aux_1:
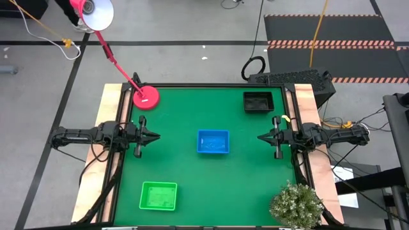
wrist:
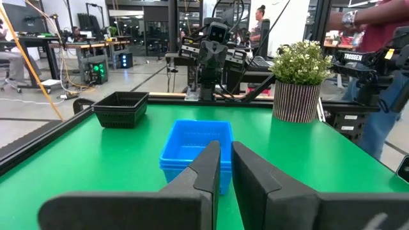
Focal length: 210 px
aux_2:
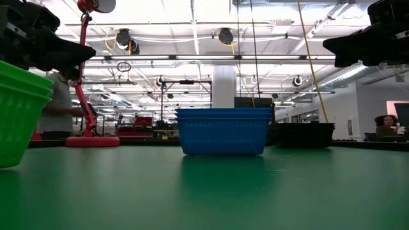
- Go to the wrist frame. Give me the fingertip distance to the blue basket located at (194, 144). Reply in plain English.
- The straight-line distance between the gripper tips and the blue basket located at (194, 144) is 34 centimeters.
